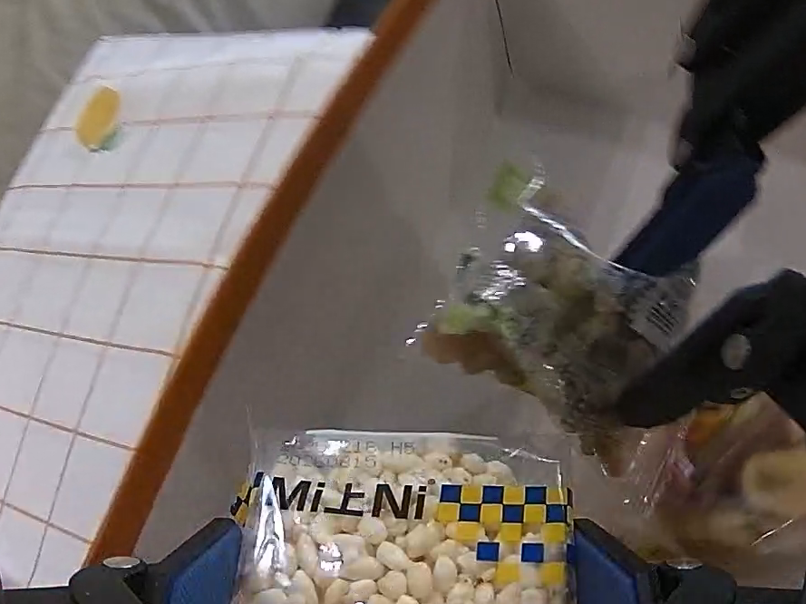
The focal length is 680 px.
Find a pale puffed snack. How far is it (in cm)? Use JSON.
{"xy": [403, 566], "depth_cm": 12.1}
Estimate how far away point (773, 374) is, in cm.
10.4
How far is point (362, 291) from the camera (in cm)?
24.0
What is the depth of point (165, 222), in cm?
33.5
